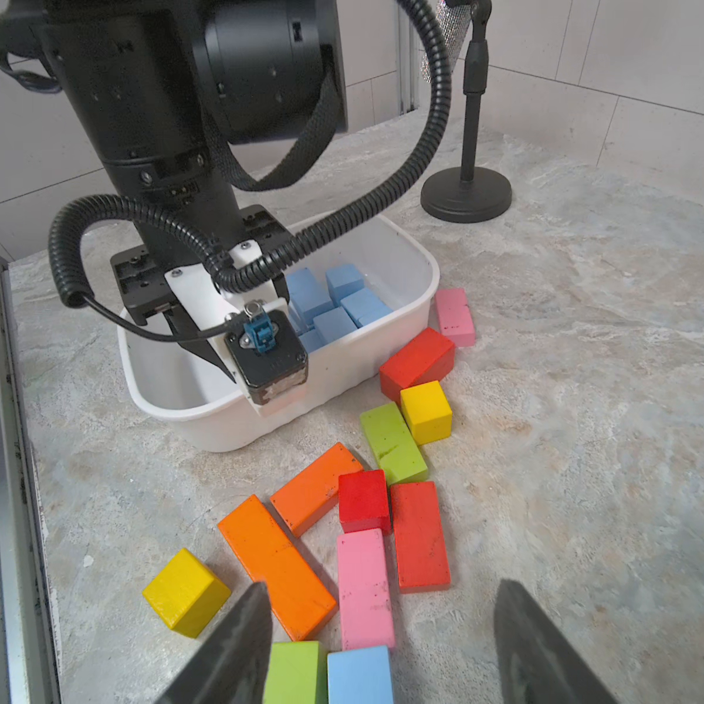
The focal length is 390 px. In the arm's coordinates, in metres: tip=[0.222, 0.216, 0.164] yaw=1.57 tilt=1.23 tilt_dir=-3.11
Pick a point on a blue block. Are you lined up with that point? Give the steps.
Blue block: pixel (358, 670)
Where the gripper would land if it went straight down: (404, 697)
Gap right in the picture ≈ -0.021 m
Gap up in the picture ≈ 0.006 m
Picture right, in the arm's axes = (cos(yaw), sin(yaw)) = (cos(1.57), sin(1.57)) = (0.001, 1.000)
Picture up, in the arm's axes = (-sin(yaw), cos(yaw)) = (-1.000, 0.001)
Move = gap right × picture right + gap up × picture up = -0.021 × (0.001, 1.000) + 0.006 × (-1.000, 0.001) = (-0.006, -0.021) m
Target = tip + move = (0.222, 0.216) + (-0.006, -0.021) = (0.216, 0.195) m
Distance to move = √((-0.006)² + (-0.021)²) = 0.022 m
Lined up (within 0.02 m)? 0.022 ≥ 0.02, so no
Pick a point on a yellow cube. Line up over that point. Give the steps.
Yellow cube: pixel (185, 595)
Where the gripper would land if it went straight down: (404, 697)
Gap right in the picture ≈ -0.120 m
Gap up in the picture ≈ 0.038 m
Picture right, in the arm's axes = (cos(yaw), sin(yaw)) = (cos(1.57), sin(1.57)) = (0.001, 1.000)
Picture up, in the arm's axes = (-sin(yaw), cos(yaw)) = (-1.000, 0.001)
Move = gap right × picture right + gap up × picture up = -0.120 × (0.001, 1.000) + 0.038 × (-1.000, 0.001) = (-0.038, -0.120) m
Target = tip + move = (0.222, 0.216) + (-0.038, -0.120) = (0.184, 0.096) m
Distance to move = √((-0.038)² + (-0.120)²) = 0.126 m
Lined up to begin with (within 0.02 m)? 0.126 ≥ 0.02, so no
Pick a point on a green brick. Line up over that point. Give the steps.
Green brick: pixel (396, 453)
Where the gripper would land if it went straight down: (404, 697)
Gap right in the picture ≈ -0.002 m
Gap up in the picture ≈ 0.126 m
Picture right, in the arm's axes = (cos(yaw), sin(yaw)) = (cos(1.57), sin(1.57)) = (0.001, 1.000)
Picture up, in the arm's axes = (-sin(yaw), cos(yaw)) = (-1.000, 0.001)
Move = gap right × picture right + gap up × picture up = -0.002 × (0.001, 1.000) + 0.126 × (-1.000, 0.001) = (-0.126, -0.002) m
Target = tip + move = (0.222, 0.216) + (-0.126, -0.002) = (0.096, 0.214) m
Distance to move = √((-0.126)² + (-0.002)²) = 0.126 m
Lined up to begin with (within 0.02 m)? 0.126 ≥ 0.02, so no
